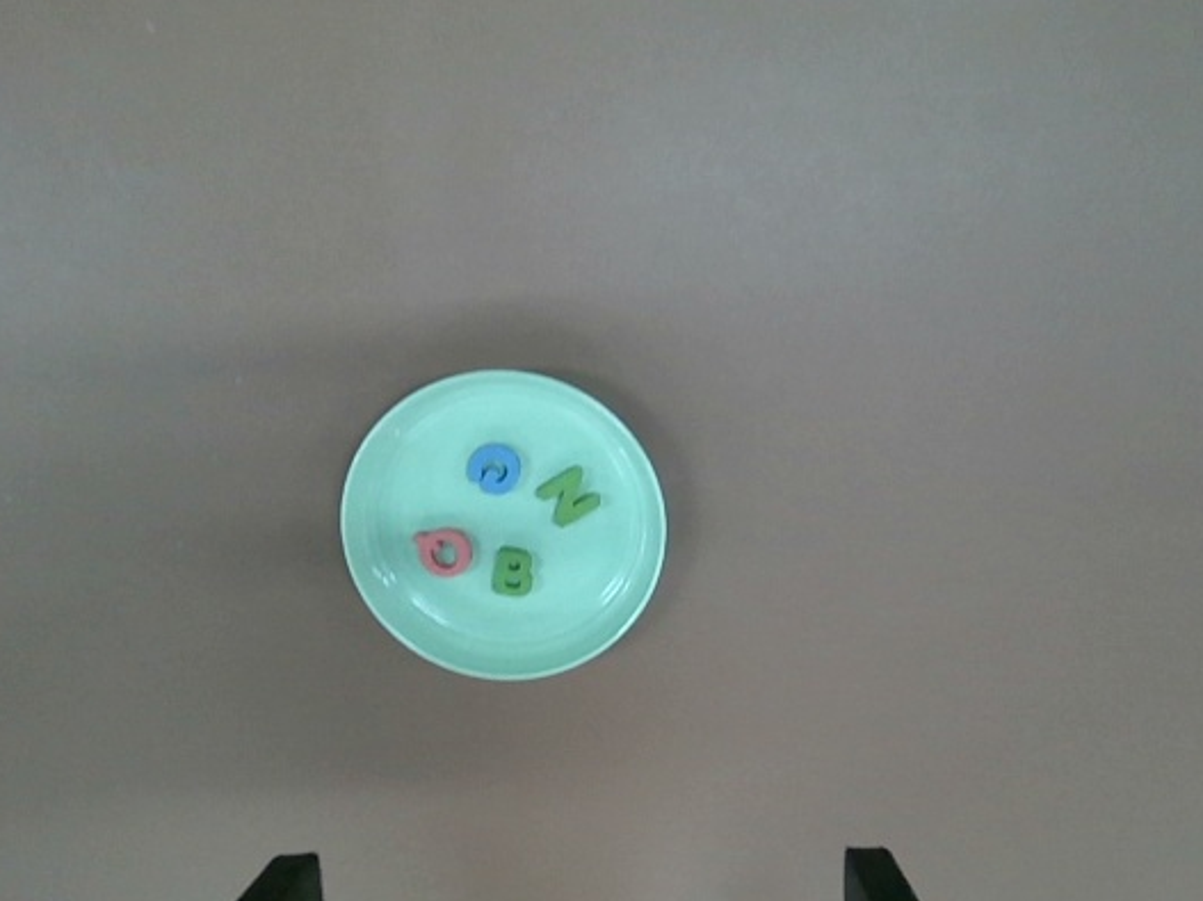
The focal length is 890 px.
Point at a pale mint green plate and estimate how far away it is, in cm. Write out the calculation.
Pixel: (587, 575)
Edges: (343, 524), (665, 524)
Size in pixels = 665 − 343 = 322 px
Physical size ≈ 19.7 cm
Depth = focal length × physical size / size in pixels = 890 × 19.7 / 322 = 54.5 cm
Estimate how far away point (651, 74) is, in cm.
48.7
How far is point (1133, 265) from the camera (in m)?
0.52
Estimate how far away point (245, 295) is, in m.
0.52
